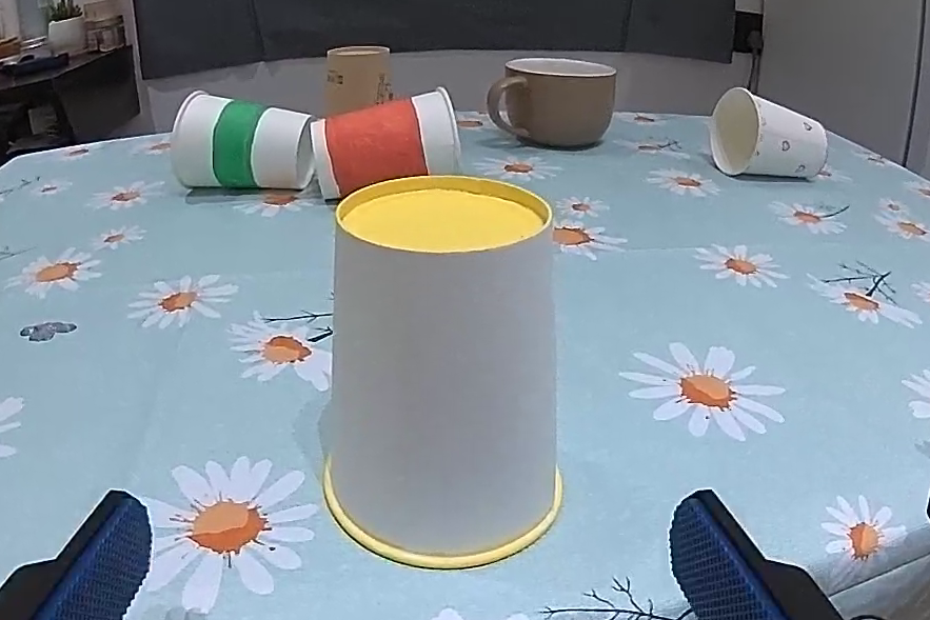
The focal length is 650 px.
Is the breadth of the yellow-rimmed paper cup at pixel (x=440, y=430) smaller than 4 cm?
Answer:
No.
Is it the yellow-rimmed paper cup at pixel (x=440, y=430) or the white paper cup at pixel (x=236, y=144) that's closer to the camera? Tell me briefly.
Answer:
The yellow-rimmed paper cup, by the look of it.
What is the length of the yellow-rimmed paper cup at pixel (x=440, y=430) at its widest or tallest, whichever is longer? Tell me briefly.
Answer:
10.8 cm, roughly.
